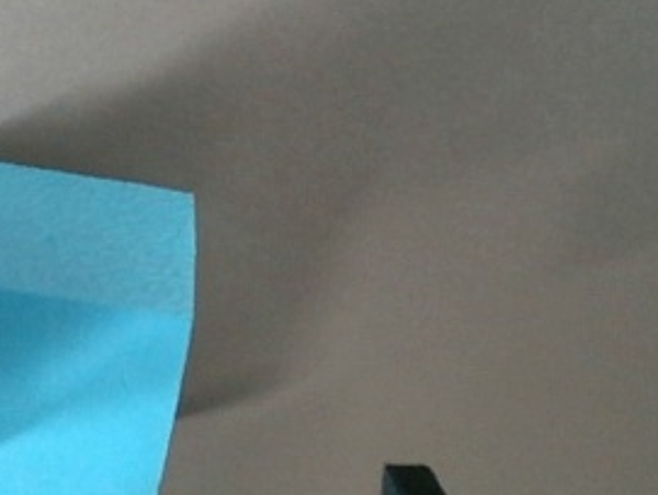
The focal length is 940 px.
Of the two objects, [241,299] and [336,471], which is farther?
[336,471]

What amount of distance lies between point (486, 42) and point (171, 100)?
6.7 cm

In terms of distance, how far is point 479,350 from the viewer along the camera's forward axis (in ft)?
0.748

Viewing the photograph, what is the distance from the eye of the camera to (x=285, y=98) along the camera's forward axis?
199 mm

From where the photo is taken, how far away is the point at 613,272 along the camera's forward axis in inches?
8.82

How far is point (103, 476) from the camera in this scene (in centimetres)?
16.0

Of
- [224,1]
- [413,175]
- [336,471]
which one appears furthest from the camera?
[336,471]

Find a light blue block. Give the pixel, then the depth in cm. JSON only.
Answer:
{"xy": [8, 389], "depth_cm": 15.2}

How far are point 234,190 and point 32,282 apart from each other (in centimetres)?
6.4

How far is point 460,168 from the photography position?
0.210 meters

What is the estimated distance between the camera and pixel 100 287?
0.155 m

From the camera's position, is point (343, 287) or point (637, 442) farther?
point (637, 442)

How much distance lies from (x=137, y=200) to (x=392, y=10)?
66mm

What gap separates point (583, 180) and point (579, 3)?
0.039m

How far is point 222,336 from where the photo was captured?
0.219m

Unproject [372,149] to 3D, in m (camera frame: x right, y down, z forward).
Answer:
(0.009, -0.021, 0.206)

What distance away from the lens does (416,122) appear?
0.205 meters

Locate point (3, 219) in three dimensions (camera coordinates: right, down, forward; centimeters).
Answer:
(-6.1, -0.5, 17.1)
